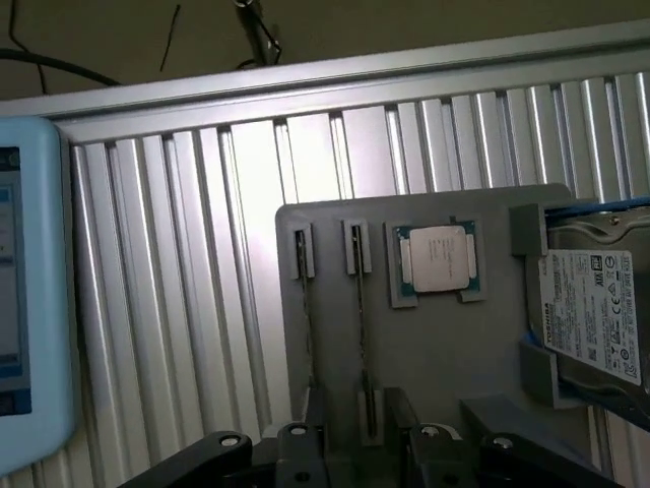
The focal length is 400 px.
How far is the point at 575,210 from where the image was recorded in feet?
0.746

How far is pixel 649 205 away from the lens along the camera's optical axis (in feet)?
0.584

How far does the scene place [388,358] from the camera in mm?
274

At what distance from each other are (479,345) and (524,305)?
42mm

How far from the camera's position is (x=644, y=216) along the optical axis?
17.4 centimetres

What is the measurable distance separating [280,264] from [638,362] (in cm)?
20.1

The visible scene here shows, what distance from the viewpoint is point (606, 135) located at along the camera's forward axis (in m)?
0.288

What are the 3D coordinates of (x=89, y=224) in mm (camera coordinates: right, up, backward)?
(-163, 17, -277)

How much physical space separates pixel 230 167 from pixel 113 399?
0.182 m

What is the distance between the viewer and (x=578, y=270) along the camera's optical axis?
0.704 ft

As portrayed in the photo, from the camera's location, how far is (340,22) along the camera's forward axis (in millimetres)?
1165

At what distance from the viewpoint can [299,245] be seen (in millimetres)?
253

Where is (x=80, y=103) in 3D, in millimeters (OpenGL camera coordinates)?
(-170, 101, -276)

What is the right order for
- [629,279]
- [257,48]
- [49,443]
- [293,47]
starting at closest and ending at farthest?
[629,279]
[49,443]
[257,48]
[293,47]

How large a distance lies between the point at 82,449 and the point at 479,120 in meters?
0.365

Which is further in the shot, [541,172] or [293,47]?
[293,47]

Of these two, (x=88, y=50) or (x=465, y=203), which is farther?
(x=88, y=50)

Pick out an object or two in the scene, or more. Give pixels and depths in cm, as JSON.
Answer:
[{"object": "hard drive", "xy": [599, 315], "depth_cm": 20.2}, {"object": "ram", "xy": [361, 326], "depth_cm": 27.2}, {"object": "ribbed aluminium table", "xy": [202, 254], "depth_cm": 28.0}, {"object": "processor", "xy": [439, 258], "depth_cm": 26.2}, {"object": "tray", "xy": [456, 376], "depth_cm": 27.5}]
